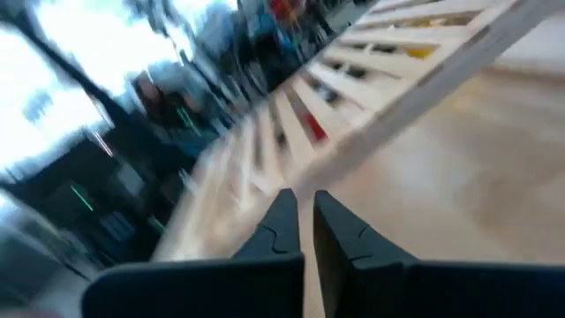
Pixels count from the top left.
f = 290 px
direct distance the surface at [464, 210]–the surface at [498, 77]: 7.9 in.
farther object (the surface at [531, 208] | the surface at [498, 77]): The surface at [498, 77].
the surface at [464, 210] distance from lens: 10.9 in.
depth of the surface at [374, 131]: 6.8 in.
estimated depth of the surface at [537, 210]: 9.0 in.
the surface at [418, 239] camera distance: 11.6 in.
